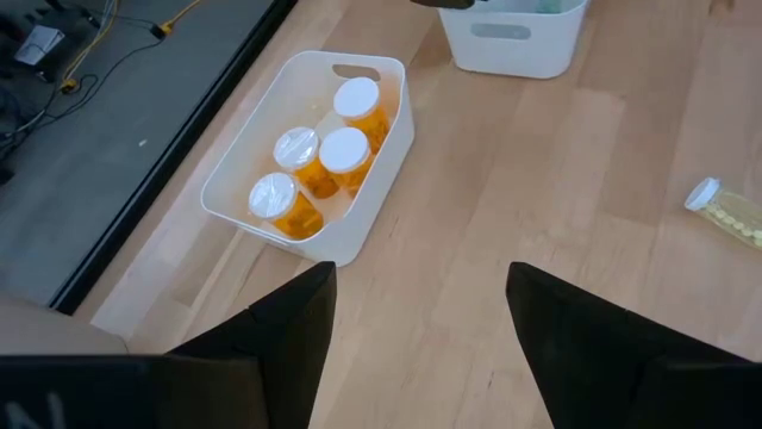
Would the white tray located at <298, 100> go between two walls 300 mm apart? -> Yes.
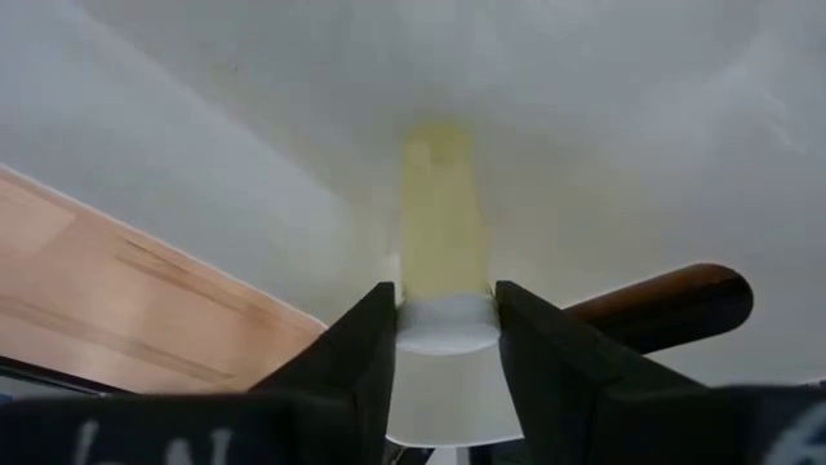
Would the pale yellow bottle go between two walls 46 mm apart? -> Yes.
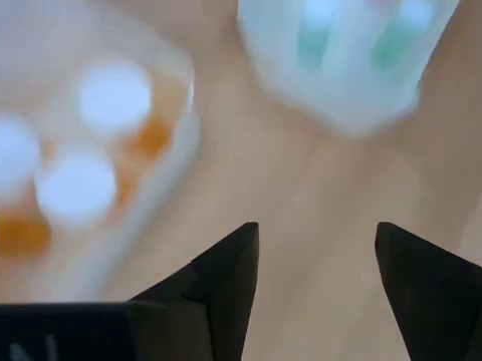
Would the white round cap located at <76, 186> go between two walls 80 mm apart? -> Yes.
